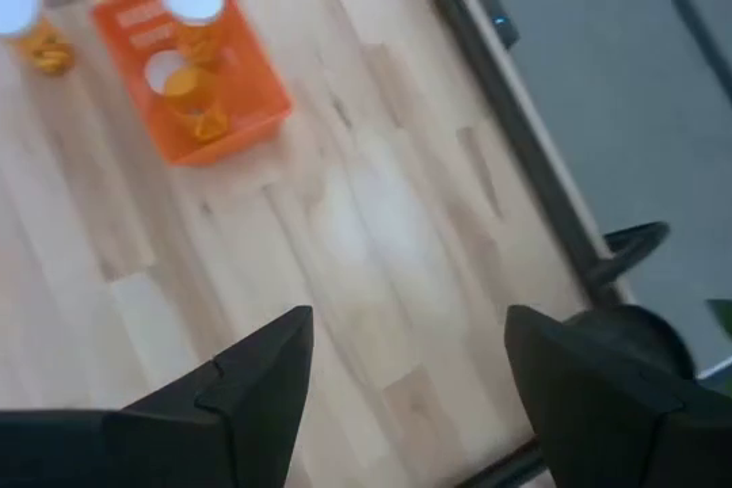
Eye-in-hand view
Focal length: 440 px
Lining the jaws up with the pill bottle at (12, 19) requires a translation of 0.29 m to the left and 0.10 m up.
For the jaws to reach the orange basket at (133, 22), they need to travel 0.22 m to the left, 0.11 m up and 0.32 m forward.
